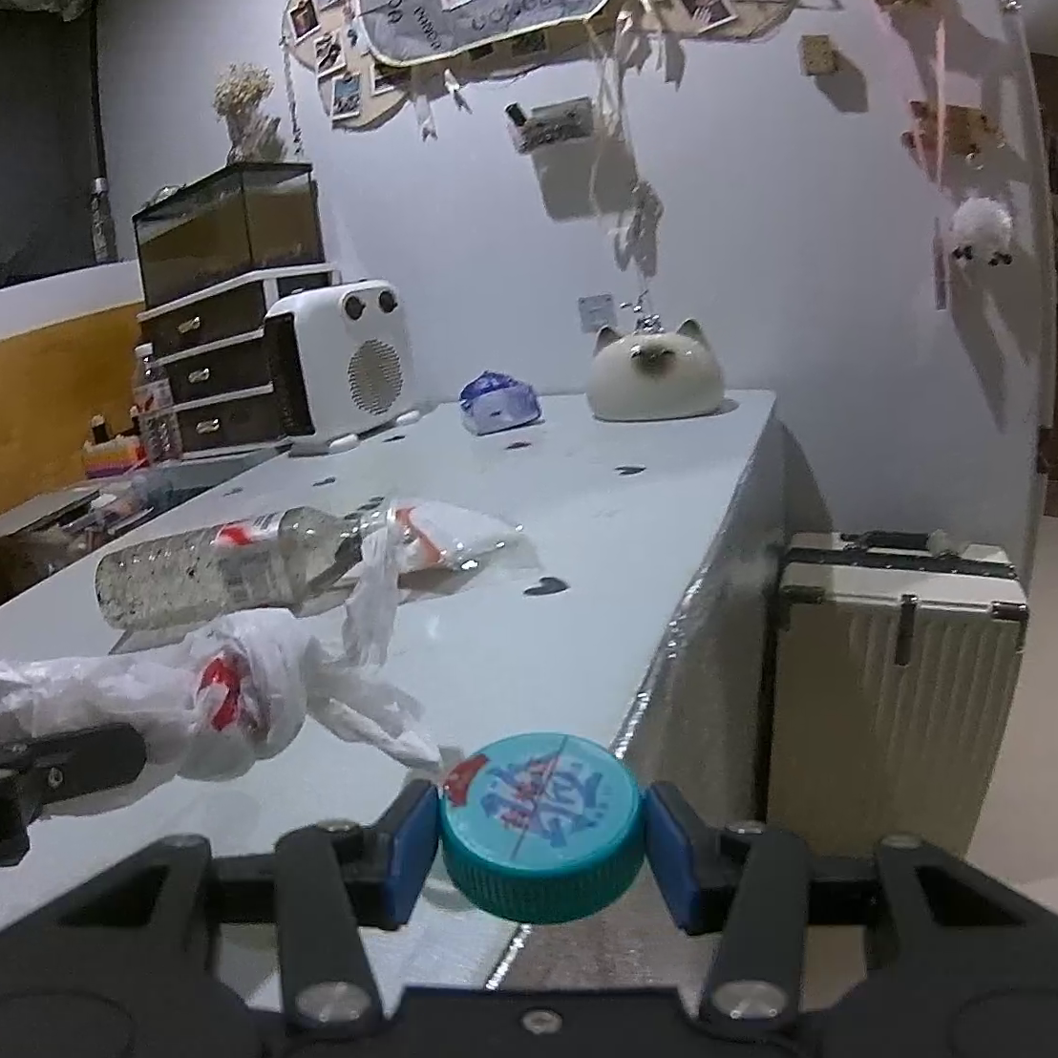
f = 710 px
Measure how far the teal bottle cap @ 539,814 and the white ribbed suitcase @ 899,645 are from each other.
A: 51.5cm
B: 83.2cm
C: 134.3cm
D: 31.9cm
B
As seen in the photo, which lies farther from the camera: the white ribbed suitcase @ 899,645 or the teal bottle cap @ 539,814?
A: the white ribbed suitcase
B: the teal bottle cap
A
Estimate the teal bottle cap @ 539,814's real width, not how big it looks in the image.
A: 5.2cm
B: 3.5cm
B
